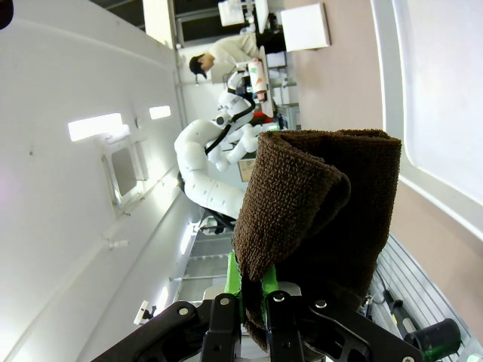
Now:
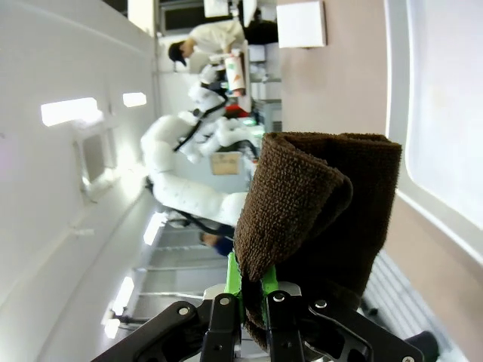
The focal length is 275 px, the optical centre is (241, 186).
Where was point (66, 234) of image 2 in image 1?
[99, 246]
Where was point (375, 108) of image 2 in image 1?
[377, 102]
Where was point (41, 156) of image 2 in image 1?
[71, 172]
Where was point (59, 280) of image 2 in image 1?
[95, 290]
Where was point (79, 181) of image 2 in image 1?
[110, 194]
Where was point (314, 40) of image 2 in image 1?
[319, 41]
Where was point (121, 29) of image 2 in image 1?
[141, 43]
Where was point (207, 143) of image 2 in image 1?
[233, 150]
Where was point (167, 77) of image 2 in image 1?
[191, 88]
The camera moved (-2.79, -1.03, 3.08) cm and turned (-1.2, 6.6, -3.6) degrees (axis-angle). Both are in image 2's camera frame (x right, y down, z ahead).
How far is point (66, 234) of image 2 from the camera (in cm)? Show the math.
Match in image 1: (99, 246)
Lens distortion: too large to triangulate
Depth by eye ≈ 220.8 cm
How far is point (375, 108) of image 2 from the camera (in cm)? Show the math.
Match in image 1: (377, 102)
Lens distortion: too large to triangulate
Depth by eye ≈ 38.3 cm
